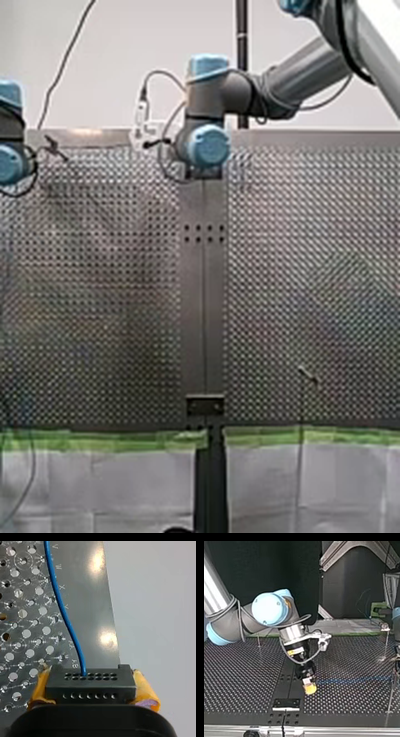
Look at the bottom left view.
[INFO] the spot at (20, 621) depth: 9 inches.
[INFO] depth to the spot at (135, 583): 11 inches.
[INFO] the spot at (149, 616) depth estimate: 11 inches.
[INFO] the spot at (117, 614) distance to camera: 11 inches.
[INFO] the spot at (178, 680) depth: 12 inches.
